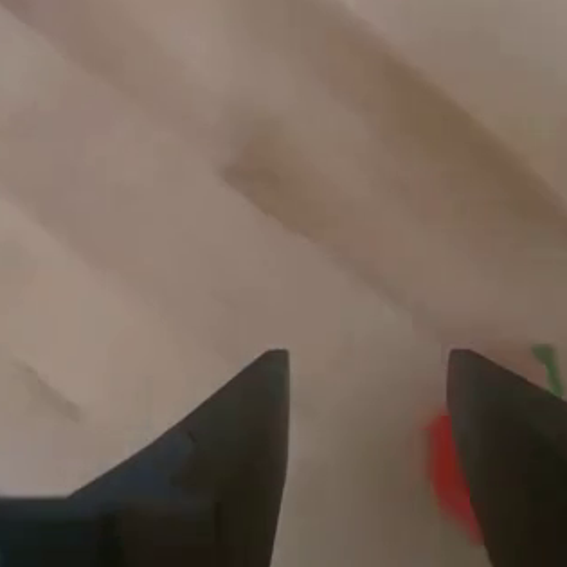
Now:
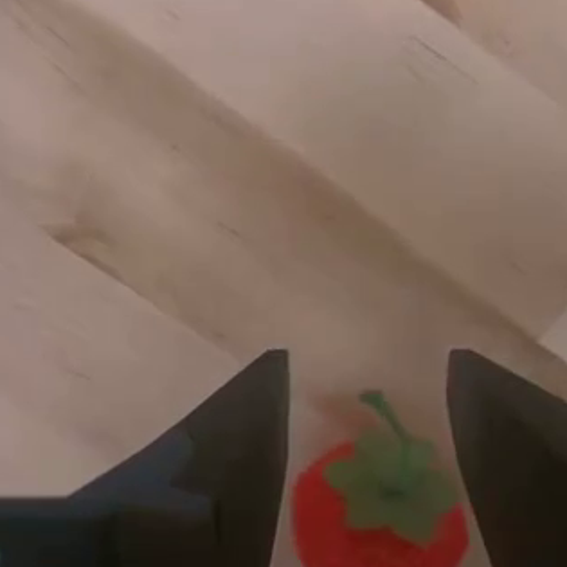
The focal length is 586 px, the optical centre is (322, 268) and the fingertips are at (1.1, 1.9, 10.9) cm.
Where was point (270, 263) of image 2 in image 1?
[422, 213]
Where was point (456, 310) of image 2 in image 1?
out of view
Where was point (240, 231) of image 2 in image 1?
[396, 180]
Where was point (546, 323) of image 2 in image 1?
out of view
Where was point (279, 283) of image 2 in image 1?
[428, 233]
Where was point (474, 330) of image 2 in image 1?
out of view
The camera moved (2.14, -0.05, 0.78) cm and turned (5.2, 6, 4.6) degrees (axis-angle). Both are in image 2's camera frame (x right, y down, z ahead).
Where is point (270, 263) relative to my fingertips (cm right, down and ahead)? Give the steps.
Match in image 1: (422, 213)
Lens distortion: small
Corrected for the turn = (422, 213) rotated by (-5.2, -6, -4.6) degrees = (357, 261)
Shift in x = 357 - 270 = 87 px
Pixels from centre = 357 - 322 = 35 px
Depth = (focal length * move right - pixels from centre * move ahead) / shift = (586 * 2.14 - 35 * 0.78) / 87 = (1254.04 - 27.3) / 87 = 1226.74 / 87 = 14.1 cm
Right of the camera = (x - centre x) * depth / focal length = (270 - 322) * 14.1 / 586 = -1.3 cm
Down from the camera = (y - centre y) * depth / focal length = (263 - 268) * 14.1 / 586 = -0.1 cm
Offset = (right, down, depth) - fingertips = (-1.3, -0.1, 14.1) - (1.1, 1.9, 10.9) = (-2.4, -2.0, 3.2) cm
If I closed now, would that point be between the fingertips? no
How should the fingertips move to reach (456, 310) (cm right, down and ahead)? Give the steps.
Match in image 1: out of view, so can't triangulate
Depth ~ 13.9 cm
Right of the camera = (x - centre x) * depth / focal length = (456 - 322) * 13.9 / 586 = 3.2 cm
Down from the camera = (y - centre y) * depth / focal length = (310 - 268) * 13.9 / 586 = 1.0 cm
Offset = (right, down, depth) - fingertips = (3.2, 1.0, 13.9) - (1.1, 1.9, 10.9) = (2.1, -0.9, 3.0) cm
If I closed now, would that point be between the fingertips? no
